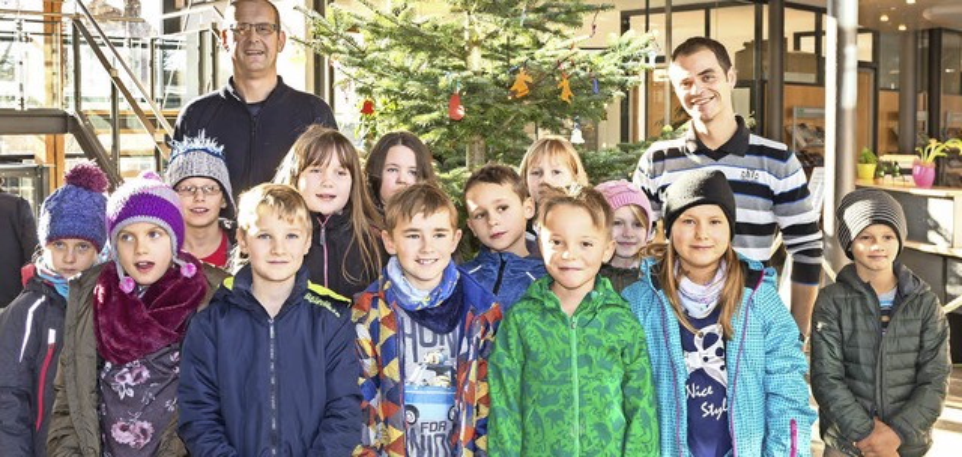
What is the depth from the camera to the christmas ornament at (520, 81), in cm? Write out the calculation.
Edge pixels: (526, 70), (514, 97)
Actual span parallel to the image plane ≈ 17.9 cm
Apparent span = √((526 - 514)² + (97 - 70)²) = 30 px
Focal length ≈ 1110 px
Depth = focal length · actual span / apparent span = 1110 · 17.9 / 30 = 662.3 cm
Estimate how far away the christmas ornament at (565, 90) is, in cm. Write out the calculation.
Edge pixels: (561, 73), (570, 102)
Actual span parallel to the image plane ≈ 18.1 cm
Apparent span = √((570 - 561)² + (102 - 73)²) = 30 px
Depth = focal length · actual span / apparent span = 1110 · 18.1 / 30 = 669.7 cm
